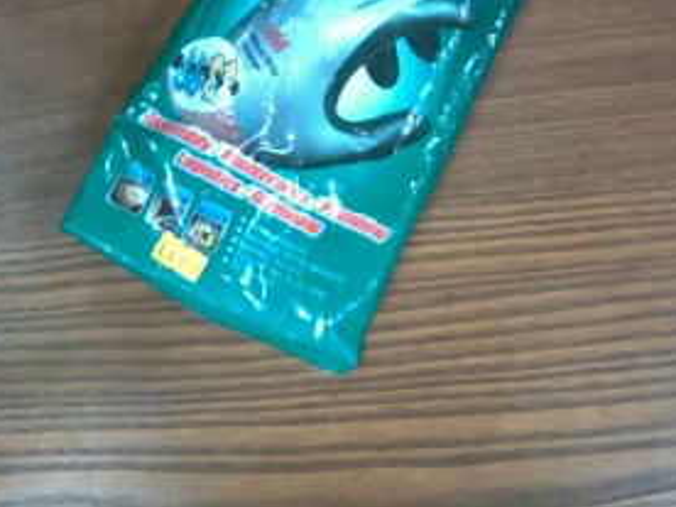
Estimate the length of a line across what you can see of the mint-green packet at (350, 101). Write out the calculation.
True size ≈ 12.5 cm
Edges: (181, 22), (449, 148)
Size in the image = √((449 − 181)² + (148 − 22)²) = 296 px
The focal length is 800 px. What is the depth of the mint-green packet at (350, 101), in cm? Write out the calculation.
Distance = focal length × true size ÷ size in the image = 800 × 12.5 ÷ 296 = 33.8 cm
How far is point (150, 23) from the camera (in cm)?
34.5
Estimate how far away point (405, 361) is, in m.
0.36
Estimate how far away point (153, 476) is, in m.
0.36
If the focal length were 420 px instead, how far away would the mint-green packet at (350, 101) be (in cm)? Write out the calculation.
Distance = focal length × true size ÷ size in the image = 420 × 12.5 ÷ 296 = 17.7 cm
